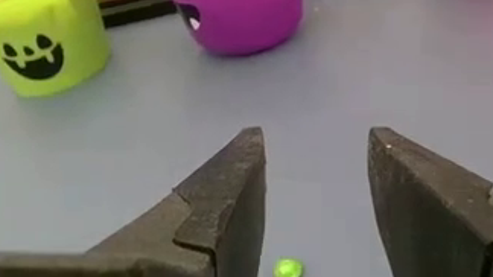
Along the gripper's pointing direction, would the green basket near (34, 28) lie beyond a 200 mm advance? Yes.
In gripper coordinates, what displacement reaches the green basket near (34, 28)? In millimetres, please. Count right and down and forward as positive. [-241, 65, 356]
